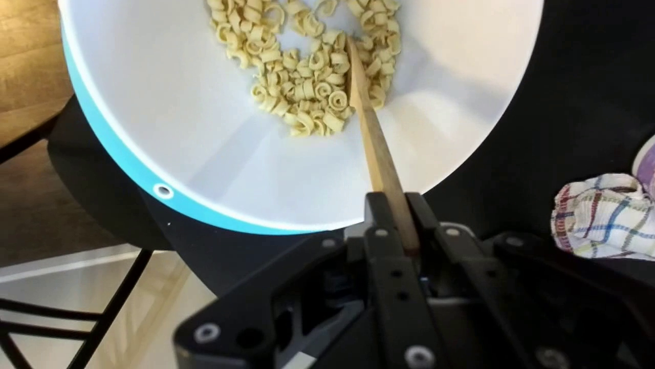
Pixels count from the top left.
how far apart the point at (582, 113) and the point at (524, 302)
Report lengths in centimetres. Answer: 44.2
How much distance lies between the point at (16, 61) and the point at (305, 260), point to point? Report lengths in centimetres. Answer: 151.4
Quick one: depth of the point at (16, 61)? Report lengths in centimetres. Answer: 118.6
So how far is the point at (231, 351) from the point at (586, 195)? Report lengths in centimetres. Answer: 54.1
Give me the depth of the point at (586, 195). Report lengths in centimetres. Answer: 48.8
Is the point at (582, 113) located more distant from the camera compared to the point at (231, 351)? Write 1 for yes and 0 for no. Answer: 1
